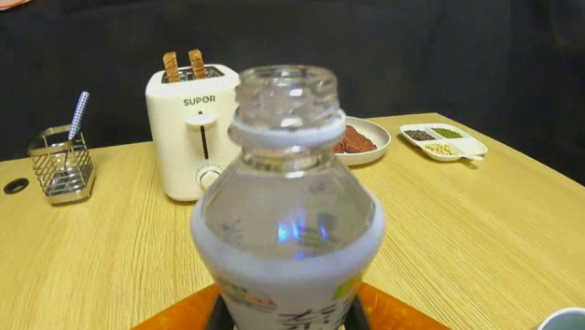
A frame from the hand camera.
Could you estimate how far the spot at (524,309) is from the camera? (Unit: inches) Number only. 7.8
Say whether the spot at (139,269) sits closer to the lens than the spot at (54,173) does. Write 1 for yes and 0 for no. 1
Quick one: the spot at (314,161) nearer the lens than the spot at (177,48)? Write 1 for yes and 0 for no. 1
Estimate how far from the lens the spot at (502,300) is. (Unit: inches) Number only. 8.5
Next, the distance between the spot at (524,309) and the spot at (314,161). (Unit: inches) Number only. 11.7
